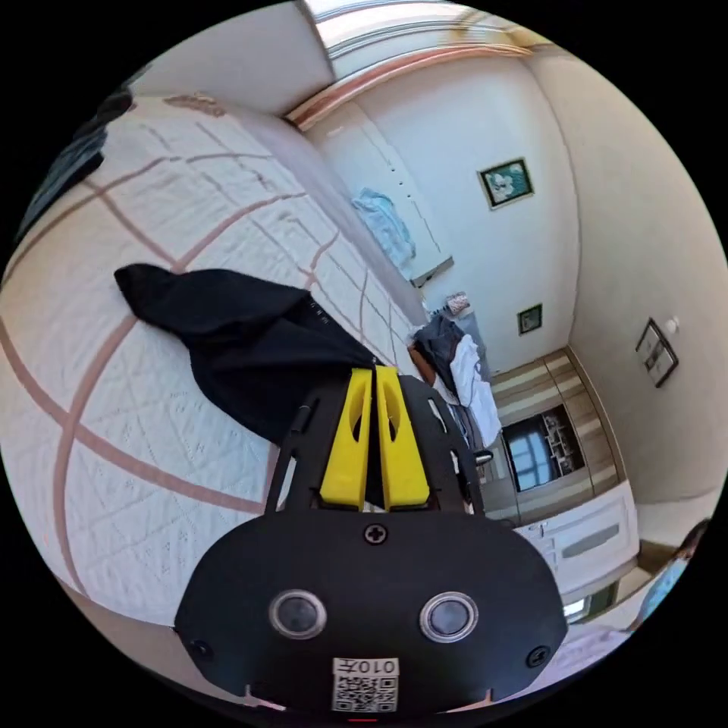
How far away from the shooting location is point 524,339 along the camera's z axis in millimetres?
2977

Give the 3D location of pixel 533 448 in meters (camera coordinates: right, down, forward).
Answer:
(2.998, 1.376, 2.955)

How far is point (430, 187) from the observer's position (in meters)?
1.410

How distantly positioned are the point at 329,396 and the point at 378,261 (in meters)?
1.130

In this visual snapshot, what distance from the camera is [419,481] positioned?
0.213ft

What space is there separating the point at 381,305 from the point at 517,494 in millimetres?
3959

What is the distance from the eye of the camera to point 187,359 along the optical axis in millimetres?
155

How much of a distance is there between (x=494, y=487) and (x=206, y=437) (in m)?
4.240

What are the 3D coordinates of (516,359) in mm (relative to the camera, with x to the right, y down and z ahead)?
(2806, -230, 3396)

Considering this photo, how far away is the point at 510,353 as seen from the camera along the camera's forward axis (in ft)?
10.697

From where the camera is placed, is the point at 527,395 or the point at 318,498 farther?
the point at 527,395

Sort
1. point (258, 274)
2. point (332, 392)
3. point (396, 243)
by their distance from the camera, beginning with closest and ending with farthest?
point (332, 392), point (258, 274), point (396, 243)

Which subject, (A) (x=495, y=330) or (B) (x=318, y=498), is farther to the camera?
(A) (x=495, y=330)

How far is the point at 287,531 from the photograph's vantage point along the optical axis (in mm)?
46

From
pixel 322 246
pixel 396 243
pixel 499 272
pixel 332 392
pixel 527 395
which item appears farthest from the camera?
pixel 527 395

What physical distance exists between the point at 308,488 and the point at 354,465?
18 millimetres

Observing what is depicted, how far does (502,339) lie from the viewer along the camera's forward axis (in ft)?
9.740

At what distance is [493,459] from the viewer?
3.283 metres

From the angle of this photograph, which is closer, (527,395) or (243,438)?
(243,438)

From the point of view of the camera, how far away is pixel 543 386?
3.177 meters

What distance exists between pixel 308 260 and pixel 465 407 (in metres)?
0.796

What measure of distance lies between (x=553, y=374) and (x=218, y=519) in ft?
15.671

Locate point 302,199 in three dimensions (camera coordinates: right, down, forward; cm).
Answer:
(-19.4, -52.6, 50.7)
